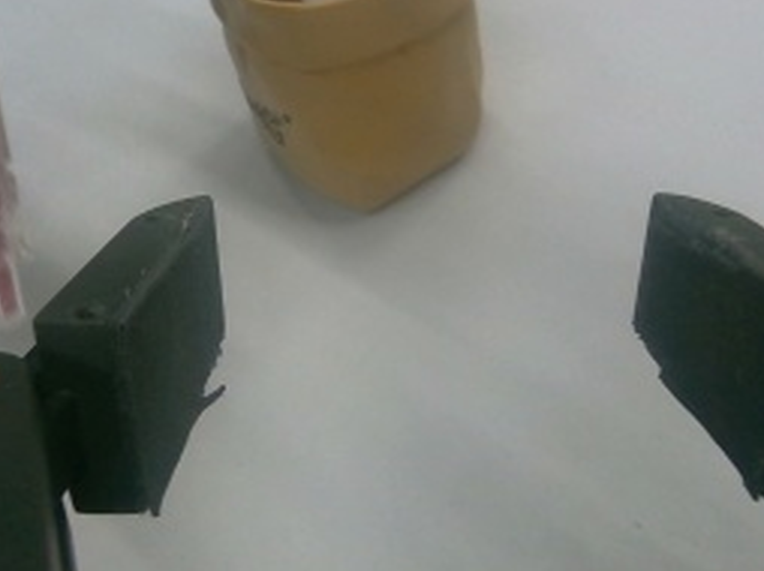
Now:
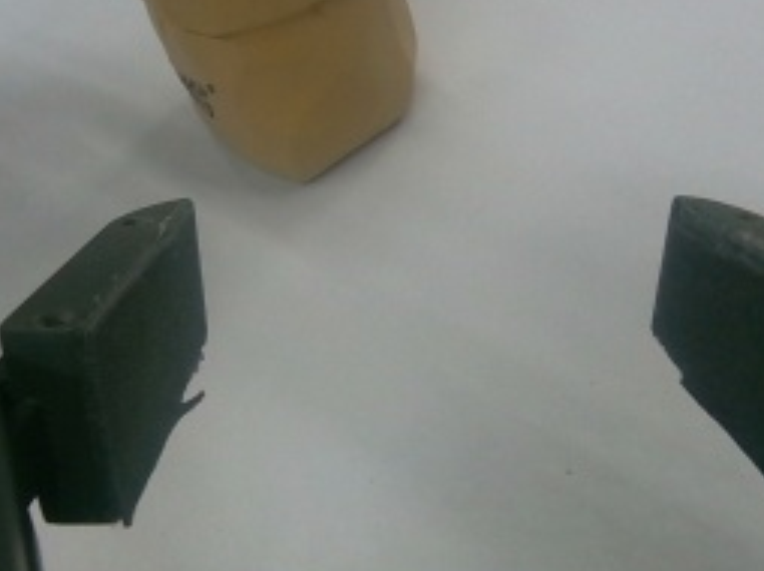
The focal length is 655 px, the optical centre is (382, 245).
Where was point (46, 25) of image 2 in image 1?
[101, 31]
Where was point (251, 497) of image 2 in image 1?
[313, 528]
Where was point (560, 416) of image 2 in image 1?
[622, 467]
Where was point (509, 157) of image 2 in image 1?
[570, 201]
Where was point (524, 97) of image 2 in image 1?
[585, 141]
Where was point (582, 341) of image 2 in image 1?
[643, 392]
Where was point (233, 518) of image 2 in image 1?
[295, 548]
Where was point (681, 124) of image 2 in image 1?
[741, 179]
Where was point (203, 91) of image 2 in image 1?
[276, 120]
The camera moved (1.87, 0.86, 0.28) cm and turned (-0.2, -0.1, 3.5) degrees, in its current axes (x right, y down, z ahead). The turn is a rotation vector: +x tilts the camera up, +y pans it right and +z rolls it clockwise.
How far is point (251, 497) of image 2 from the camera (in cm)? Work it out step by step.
Match in image 1: (313, 528)
Lens distortion: small
With the camera's turn undone = (313, 528) rotated by (0.2, 0.1, -3.5) degrees = (332, 529)
Disparity in x = 332 - 251 = 81 px
Pixels from centre = 332 - 382 = -50 px
Depth = (focal length * move right - pixels from centre * move ahead) / disparity = (655 * 1.87 - (-50) * 0.28) / 81 = (1224.85 - (-14)) / 81 = 1238.85 / 81 = 15.3 cm
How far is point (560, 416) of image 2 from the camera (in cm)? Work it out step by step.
Match in image 1: (622, 467)
Lens distortion: small
With the camera's turn undone = (622, 467) rotated by (0.2, 0.1, -3.5) degrees = (636, 450)
Disparity in x = 636 - 560 = 76 px
Pixels from centre = 636 - 382 = 254 px
Depth = (focal length * move right - pixels from centre * move ahead) / disparity = (655 * 1.87 - 254 * 0.28) / 76 = (1224.85 - 71.12) / 76 = 1153.73 / 76 = 15.2 cm
